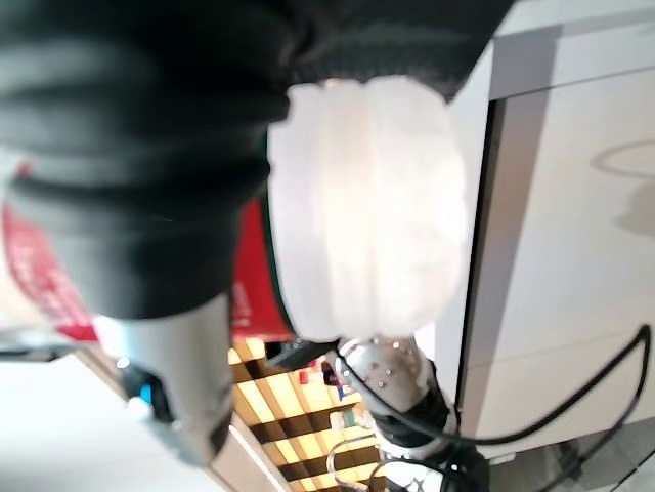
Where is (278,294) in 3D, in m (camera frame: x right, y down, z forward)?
(-0.008, 0.008, 0.076)

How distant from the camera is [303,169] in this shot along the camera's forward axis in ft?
0.22

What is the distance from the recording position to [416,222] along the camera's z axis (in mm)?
70

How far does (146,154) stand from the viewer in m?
0.05

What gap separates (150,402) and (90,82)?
6.2cm

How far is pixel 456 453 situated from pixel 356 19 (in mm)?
314

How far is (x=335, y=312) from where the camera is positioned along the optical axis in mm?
79

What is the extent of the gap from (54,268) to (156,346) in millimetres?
33

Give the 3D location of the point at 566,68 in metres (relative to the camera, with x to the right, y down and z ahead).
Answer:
(0.224, -0.170, 0.282)

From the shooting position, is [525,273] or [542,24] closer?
[542,24]

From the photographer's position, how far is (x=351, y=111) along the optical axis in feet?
0.23

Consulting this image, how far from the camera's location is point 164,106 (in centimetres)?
4.7

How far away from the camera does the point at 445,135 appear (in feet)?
0.24

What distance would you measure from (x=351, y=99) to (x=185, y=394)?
0.08m

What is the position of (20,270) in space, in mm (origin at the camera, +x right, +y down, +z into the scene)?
(-68, 2, 75)

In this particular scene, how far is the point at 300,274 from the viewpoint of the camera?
7.4 centimetres

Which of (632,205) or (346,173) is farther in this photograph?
(632,205)

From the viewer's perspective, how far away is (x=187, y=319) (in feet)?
0.21

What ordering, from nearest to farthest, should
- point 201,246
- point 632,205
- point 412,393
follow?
point 201,246, point 412,393, point 632,205

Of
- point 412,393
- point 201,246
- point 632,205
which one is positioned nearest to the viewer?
point 201,246

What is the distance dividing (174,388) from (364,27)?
8.5cm

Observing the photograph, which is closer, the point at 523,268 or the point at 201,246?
the point at 201,246

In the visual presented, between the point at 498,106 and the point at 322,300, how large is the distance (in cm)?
32.1
